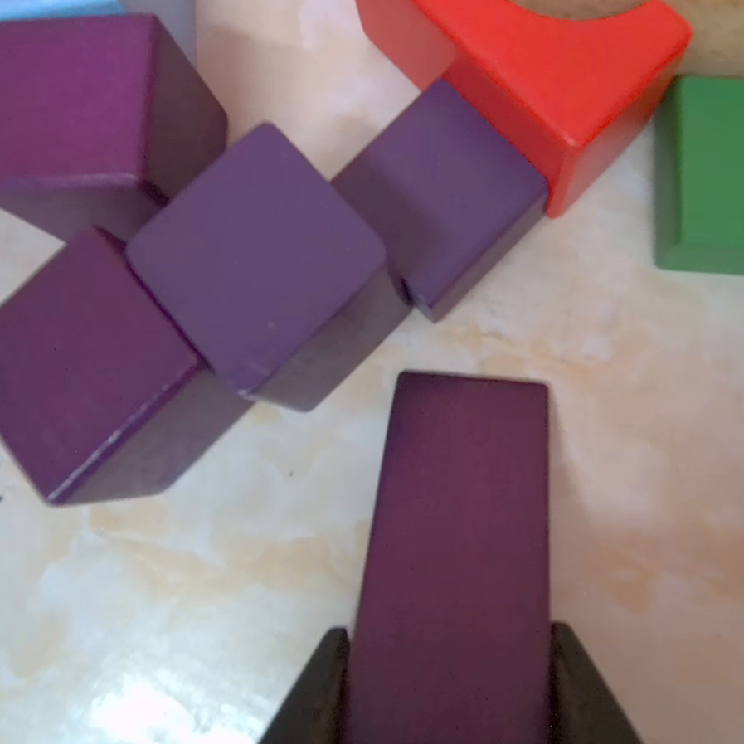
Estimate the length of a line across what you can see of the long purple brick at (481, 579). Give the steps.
Physical size ≈ 2.9 cm
Endpoints: (366, 566), (548, 587)
Size in the image = √((548 − 366)² + (587 − 566)²) = 183 px
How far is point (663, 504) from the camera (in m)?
0.103
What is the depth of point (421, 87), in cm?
11.9
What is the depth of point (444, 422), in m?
0.100
